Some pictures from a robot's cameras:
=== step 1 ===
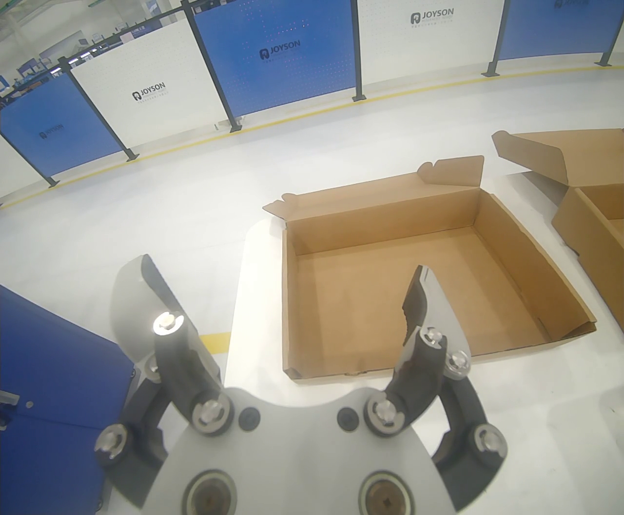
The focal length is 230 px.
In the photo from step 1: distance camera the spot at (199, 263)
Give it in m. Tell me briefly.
Approximately 1.57 meters.
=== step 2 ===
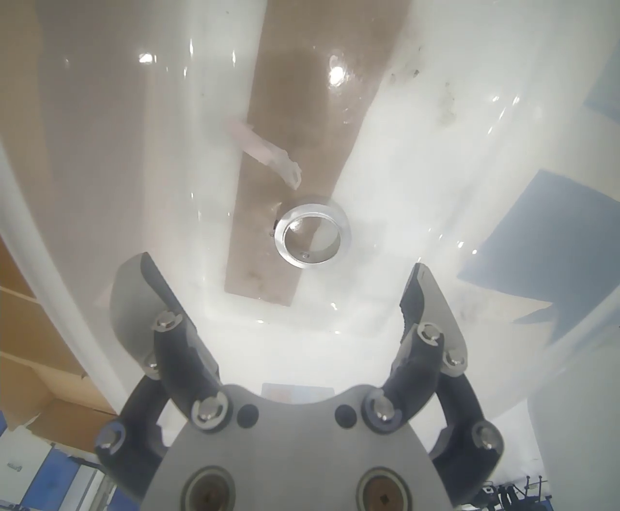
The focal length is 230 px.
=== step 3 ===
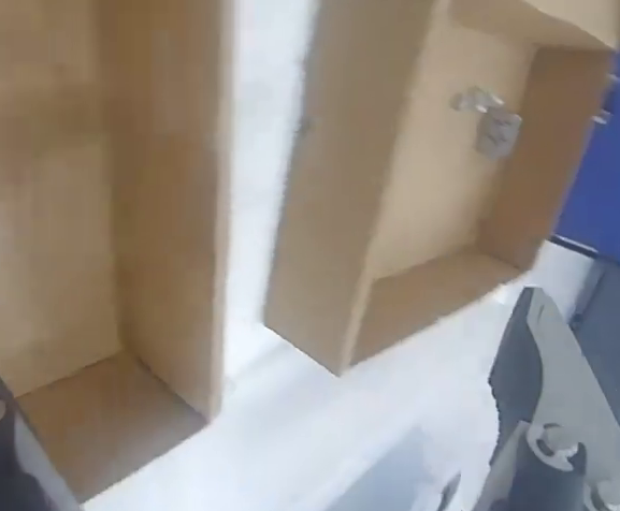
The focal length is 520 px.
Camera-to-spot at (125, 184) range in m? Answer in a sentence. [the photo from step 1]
The spot at (125, 184) sits about 2.67 meters away.
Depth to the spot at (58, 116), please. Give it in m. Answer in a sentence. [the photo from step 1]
I'd say 2.67 meters.
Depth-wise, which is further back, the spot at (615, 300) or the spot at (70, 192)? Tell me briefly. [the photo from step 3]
The spot at (615, 300), by depth.
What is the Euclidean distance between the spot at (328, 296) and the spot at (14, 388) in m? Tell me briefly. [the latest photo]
About 0.17 meters.
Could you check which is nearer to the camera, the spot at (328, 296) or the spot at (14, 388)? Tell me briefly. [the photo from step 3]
The spot at (14, 388), it seems.
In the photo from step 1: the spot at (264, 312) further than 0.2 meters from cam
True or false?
true
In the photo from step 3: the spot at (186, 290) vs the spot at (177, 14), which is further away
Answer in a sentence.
I'd go with the spot at (186, 290).
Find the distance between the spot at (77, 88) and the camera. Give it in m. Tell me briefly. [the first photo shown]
Close to 2.46 meters.
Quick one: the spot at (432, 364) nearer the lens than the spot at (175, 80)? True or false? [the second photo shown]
true
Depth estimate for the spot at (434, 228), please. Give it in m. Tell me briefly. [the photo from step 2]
0.16 meters, roughly.
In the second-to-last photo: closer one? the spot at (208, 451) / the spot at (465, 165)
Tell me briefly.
Going with the spot at (208, 451).
